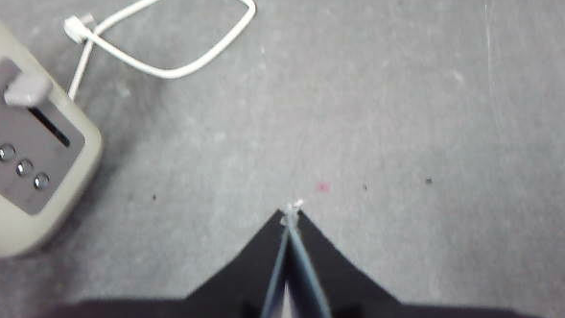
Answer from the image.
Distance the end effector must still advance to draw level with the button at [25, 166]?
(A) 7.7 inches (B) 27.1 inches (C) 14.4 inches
(A)
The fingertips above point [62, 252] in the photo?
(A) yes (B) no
(A)
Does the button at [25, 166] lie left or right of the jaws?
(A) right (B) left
(B)
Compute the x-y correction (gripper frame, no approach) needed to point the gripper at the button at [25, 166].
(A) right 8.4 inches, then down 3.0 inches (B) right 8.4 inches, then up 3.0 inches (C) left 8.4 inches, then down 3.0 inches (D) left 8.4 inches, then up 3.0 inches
(C)
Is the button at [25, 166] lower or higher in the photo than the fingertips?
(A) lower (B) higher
(B)
